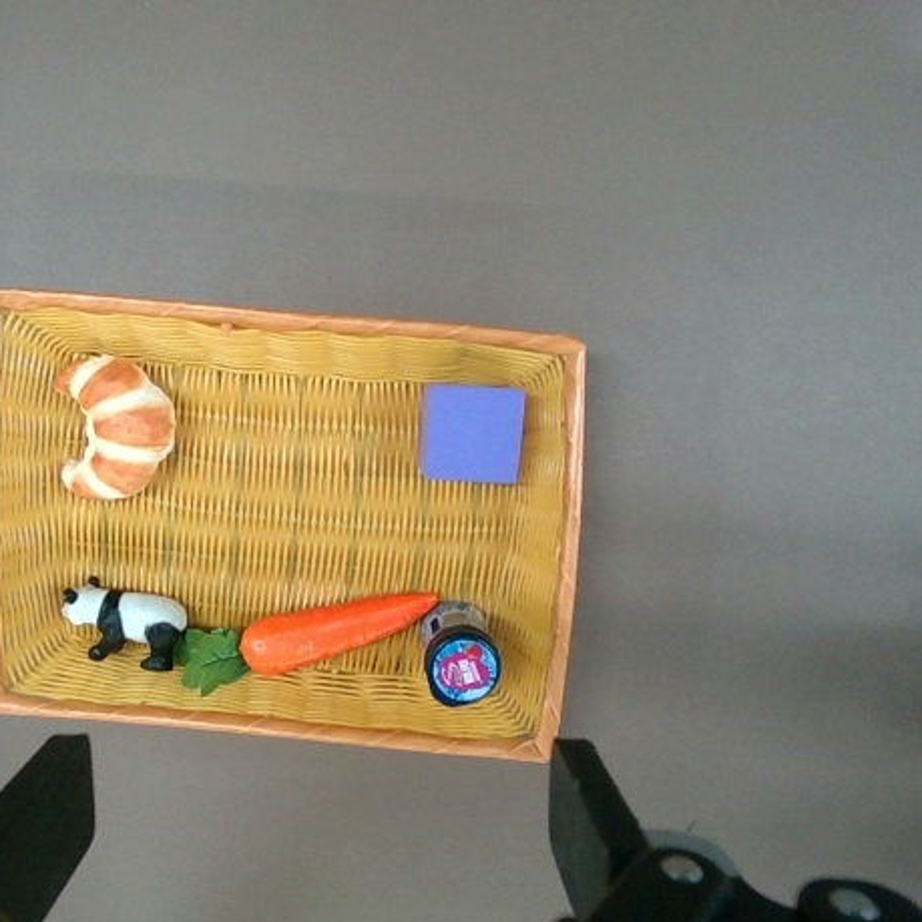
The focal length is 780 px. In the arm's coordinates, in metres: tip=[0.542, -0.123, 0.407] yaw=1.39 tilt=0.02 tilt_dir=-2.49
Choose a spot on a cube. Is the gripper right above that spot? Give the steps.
Cube: at (473, 422)
Spot straight below the gripper: (364, 533)
Error right in the picture ≈ 0.073 m
Error up in the picture ≈ 0.078 m
Picture right, in the arm's axes = (cos(yaw), sin(yaw)) = (cos(1.39), sin(1.39)) = (0.180, 0.984)
Picture up, in the arm's axes = (-sin(yaw), cos(yaw)) = (-0.984, 0.180)
Move = error right * picture right + error up * picture up = 0.073 * (0.180, 0.984) + 0.078 * (-0.984, 0.180) = (-0.064, 0.086) m
Goal = tip + move = (0.542, -0.123) + (-0.064, 0.086) = (0.478, -0.037) m
Length of the move = sqrt((-0.064)^2 + 0.086^2) = 0.107 m
Lined up (within 0.02 m)? 0.107 >= 0.02, so no
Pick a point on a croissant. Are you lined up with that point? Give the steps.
Croissant: at (129, 412)
Spot straight below the gripper: (364, 533)
Error right in the picture ≈ -0.151 m
Error up in the picture ≈ 0.091 m
Picture right, in the arm's axes = (cos(yaw), sin(yaw)) = (cos(1.39), sin(1.39)) = (0.180, 0.984)
Picture up, in the arm's axes = (-sin(yaw), cos(yaw)) = (-0.984, 0.180)
Move = error right * picture right + error up * picture up = -0.151 * (0.180, 0.984) + 0.091 * (-0.984, 0.180) = (-0.117, -0.132) m
Goal = tip + move = (0.542, -0.123) + (-0.117, -0.132) = (0.425, -0.255) m
Length of the move = sqrt((-0.117)^2 + (-0.132)^2) = 0.176 m
Lined up (within 0.02 m)? 0.176 >= 0.02, so no
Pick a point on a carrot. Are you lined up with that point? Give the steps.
Carrot: at (286, 641)
Spot straight below the gripper: (364, 533)
Error right in the picture ≈ -0.055 m
Error up in the picture ≈ -0.070 m
Picture right, in the arm's axes = (cos(yaw), sin(yaw)) = (cos(1.39), sin(1.39)) = (0.180, 0.984)
Picture up, in the arm's axes = (-sin(yaw), cos(yaw)) = (-0.984, 0.180)
Move = error right * picture right + error up * picture up = -0.055 * (0.180, 0.984) + (-0.070) * (-0.984, 0.180) = (0.059, -0.067) m
Goal = tip + move = (0.542, -0.123) + (0.059, -0.067) = (0.601, -0.190) m
Length of the move = sqrt(0.059^2 + (-0.067)^2) = 0.089 m
Lined up (within 0.02 m)? 0.089 >= 0.02, so no
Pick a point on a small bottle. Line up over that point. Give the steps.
Small bottle: at (465, 663)
Spot straight below the gripper: (364, 533)
Error right in the picture ≈ 0.064 m
Error up in the picture ≈ -0.073 m
Picture right, in the arm's axes = (cos(yaw), sin(yaw)) = (cos(1.39), sin(1.39)) = (0.180, 0.984)
Picture up, in the arm's axes = (-sin(yaw), cos(yaw)) = (-0.984, 0.180)
Move = error right * picture right + error up * picture up = 0.064 * (0.180, 0.984) + (-0.073) * (-0.984, 0.180) = (0.083, 0.050) m
Goal = tip + move = (0.542, -0.123) + (0.083, 0.050) = (0.625, -0.073) m
Length of the move = sqrt(0.083^2 + 0.050^2) = 0.097 m
Lined up already (within 0.02 m)? 0.097 >= 0.02, so no
